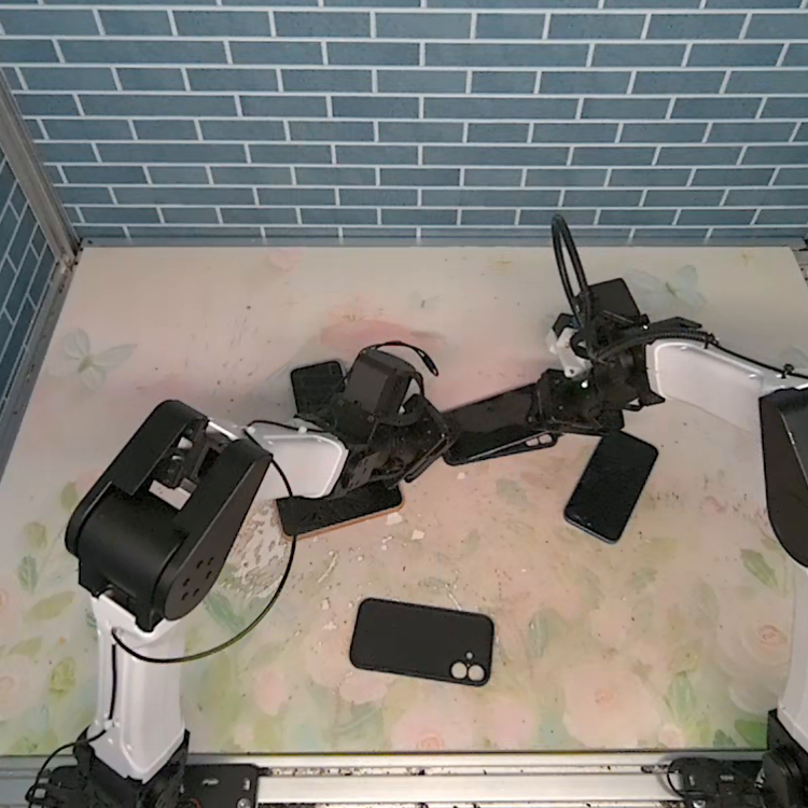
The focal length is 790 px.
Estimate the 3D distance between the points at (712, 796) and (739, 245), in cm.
80.7
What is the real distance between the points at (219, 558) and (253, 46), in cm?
69.0
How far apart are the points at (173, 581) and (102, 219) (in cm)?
86.5
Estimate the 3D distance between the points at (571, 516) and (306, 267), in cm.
54.6
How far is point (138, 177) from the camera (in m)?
1.18
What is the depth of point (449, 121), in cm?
109.5
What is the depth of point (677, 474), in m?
0.98
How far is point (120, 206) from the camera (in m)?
1.22
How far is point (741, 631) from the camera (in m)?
0.86
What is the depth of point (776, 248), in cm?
125.4
